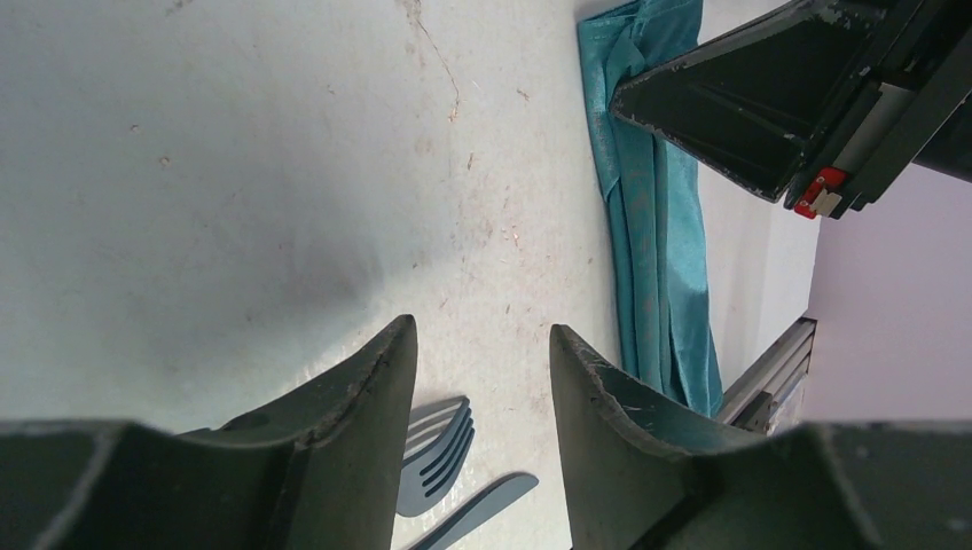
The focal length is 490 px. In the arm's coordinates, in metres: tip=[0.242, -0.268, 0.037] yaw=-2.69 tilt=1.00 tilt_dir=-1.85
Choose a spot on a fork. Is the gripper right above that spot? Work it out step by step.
Fork: pixel (433, 463)
Spot straight below the gripper: (419, 315)
Error right in the image ≈ 0.002 m
Error up in the image ≈ -0.057 m
Image right, in the arm's axes = (cos(yaw), sin(yaw)) = (cos(-2.69), sin(-2.69)) = (-0.900, -0.436)
Image up, in the arm's axes = (-sin(yaw), cos(yaw)) = (0.436, -0.900)
Move = error right × image right + error up × image up = 0.002 × (-0.900, -0.436) + (-0.057) × (0.436, -0.900) = (-0.027, 0.050) m
Target = tip + move = (0.242, -0.268) + (-0.027, 0.050) = (0.215, -0.218) m
Length of the move = √((-0.027)² + 0.050²) = 0.057 m
Lined up (within 0.02 m)? 0.057 ≥ 0.02, so no
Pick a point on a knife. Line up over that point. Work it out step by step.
Knife: pixel (515, 486)
Spot straight below the gripper: (419, 315)
Error right in the image ≈ 0.053 m
Error up in the image ≈ -0.093 m
Image right, in the arm's axes = (cos(yaw), sin(yaw)) = (cos(-2.69), sin(-2.69)) = (-0.900, -0.436)
Image up, in the arm's axes = (-sin(yaw), cos(yaw)) = (0.436, -0.900)
Move = error right × image right + error up × image up = 0.053 × (-0.900, -0.436) + (-0.093) × (0.436, -0.900) = (-0.088, 0.061) m
Target = tip + move = (0.242, -0.268) + (-0.088, 0.061) = (0.154, -0.207) m
Length of the move = √((-0.088)² + 0.061²) = 0.107 m
Lined up to begin with (within 0.02 m)? 0.107 ≥ 0.02, so no
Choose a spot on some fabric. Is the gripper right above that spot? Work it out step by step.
Fabric: pixel (629, 39)
Spot straight below the gripper: (419, 315)
Error right in the image ≈ 0.107 m
Error up in the image ≈ 0.106 m
Image right, in the arm's axes = (cos(yaw), sin(yaw)) = (cos(-2.69), sin(-2.69)) = (-0.900, -0.436)
Image up, in the arm's axes = (-sin(yaw), cos(yaw)) = (0.436, -0.900)
Move = error right × image right + error up × image up = 0.107 × (-0.900, -0.436) + 0.106 × (0.436, -0.900) = (-0.050, -0.142) m
Target = tip + move = (0.242, -0.268) + (-0.050, -0.142) = (0.192, -0.410) m
Length of the move = √((-0.050)² + (-0.142)²) = 0.151 m
Lined up (within 0.02 m)? 0.151 ≥ 0.02, so no
